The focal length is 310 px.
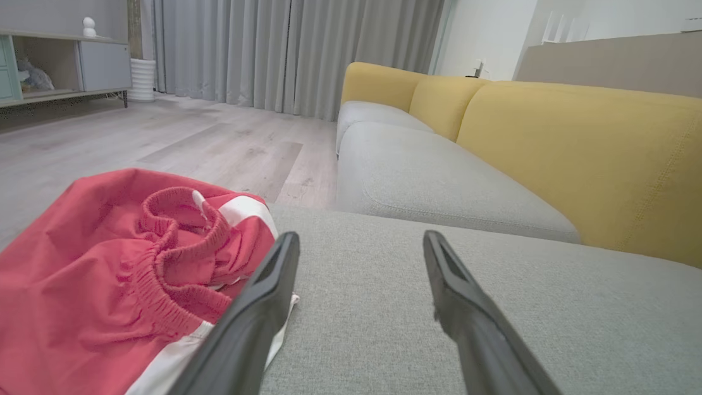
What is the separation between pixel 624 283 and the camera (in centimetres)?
39.3

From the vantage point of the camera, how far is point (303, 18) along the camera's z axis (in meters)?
3.38

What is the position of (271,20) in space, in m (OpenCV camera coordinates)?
(-0.831, -1.860, 3.368)

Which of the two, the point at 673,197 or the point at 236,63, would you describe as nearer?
the point at 673,197

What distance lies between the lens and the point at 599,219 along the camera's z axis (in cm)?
71.7

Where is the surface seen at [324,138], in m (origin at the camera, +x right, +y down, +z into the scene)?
(-0.235, -0.523, 2.796)

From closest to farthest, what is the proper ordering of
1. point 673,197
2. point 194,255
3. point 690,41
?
point 194,255, point 673,197, point 690,41

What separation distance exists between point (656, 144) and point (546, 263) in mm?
491

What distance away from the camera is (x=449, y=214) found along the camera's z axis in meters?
0.67

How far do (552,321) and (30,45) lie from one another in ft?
9.90

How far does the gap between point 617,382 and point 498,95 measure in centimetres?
135.3

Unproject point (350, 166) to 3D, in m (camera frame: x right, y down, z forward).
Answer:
(-0.002, -0.098, 1.008)

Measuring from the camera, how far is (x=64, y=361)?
151 millimetres

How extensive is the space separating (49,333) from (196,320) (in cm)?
7.2

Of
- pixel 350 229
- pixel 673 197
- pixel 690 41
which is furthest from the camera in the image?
pixel 690 41

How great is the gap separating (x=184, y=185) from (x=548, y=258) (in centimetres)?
47.1

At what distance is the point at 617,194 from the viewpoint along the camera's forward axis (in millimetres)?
690

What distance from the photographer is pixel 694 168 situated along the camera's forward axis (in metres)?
0.59

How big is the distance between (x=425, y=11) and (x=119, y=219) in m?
3.89

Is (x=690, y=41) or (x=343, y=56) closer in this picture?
(x=690, y=41)

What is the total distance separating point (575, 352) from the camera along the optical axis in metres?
0.26

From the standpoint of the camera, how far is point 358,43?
3492mm
